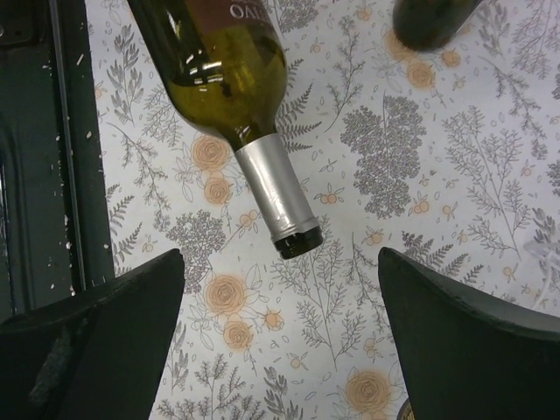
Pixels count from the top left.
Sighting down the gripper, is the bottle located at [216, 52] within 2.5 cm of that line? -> Nope.
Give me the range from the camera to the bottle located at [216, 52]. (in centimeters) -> Approx. 17.1 cm.
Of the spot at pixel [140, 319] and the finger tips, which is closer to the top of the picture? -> The finger tips.
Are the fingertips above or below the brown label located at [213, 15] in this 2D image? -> Below.
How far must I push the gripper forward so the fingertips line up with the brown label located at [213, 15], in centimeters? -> Approx. 10.5 cm.
